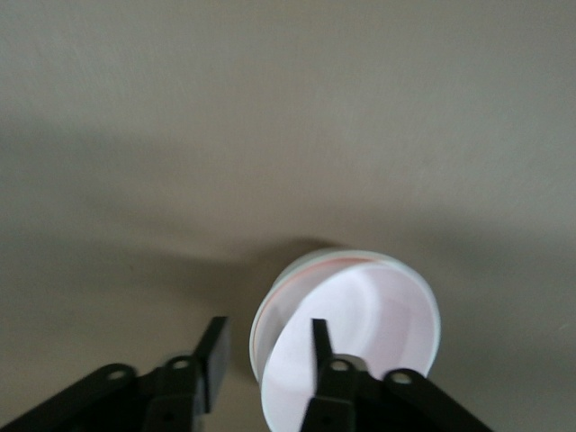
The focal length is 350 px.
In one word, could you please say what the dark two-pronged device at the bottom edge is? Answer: Gripper
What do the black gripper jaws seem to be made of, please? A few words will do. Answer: Black plastic or metal
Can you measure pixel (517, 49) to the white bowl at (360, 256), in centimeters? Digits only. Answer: 17.3
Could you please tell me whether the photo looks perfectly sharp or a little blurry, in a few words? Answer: A little blurry
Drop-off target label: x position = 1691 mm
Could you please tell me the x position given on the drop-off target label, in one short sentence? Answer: The x position on the label is 1691 mm.
